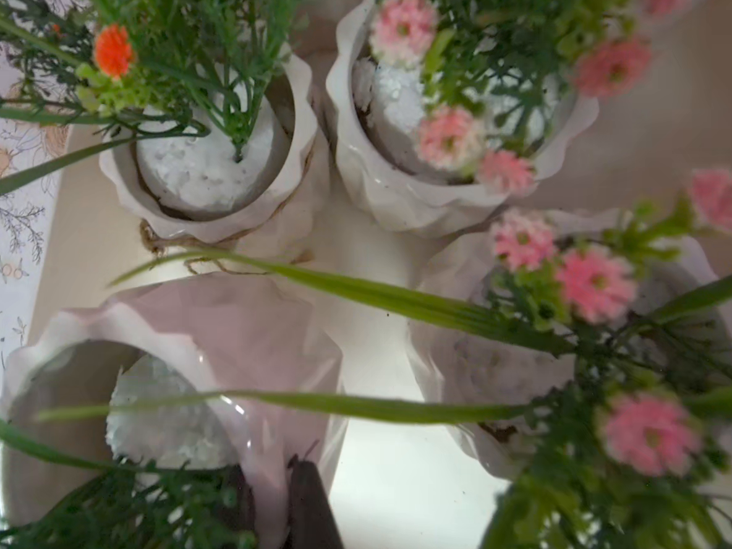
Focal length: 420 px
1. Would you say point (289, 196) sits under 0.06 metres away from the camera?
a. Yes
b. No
b
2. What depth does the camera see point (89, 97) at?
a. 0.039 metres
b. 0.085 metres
b
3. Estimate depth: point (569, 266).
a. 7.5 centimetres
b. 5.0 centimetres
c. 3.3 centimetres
a
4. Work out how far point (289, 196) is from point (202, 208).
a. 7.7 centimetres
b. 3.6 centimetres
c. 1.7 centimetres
b
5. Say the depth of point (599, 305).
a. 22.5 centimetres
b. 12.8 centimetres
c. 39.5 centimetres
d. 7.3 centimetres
d
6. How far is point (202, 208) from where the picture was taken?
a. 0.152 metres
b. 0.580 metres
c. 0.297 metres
a
